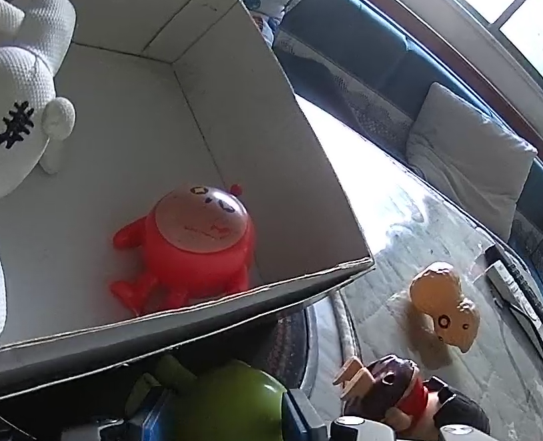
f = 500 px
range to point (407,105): 193.8 centimeters
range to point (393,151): 188.2 centimeters
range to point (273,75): 27.4 centimeters
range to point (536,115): 270.1 centimeters
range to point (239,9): 28.4 centimeters
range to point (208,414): 15.9 centimeters
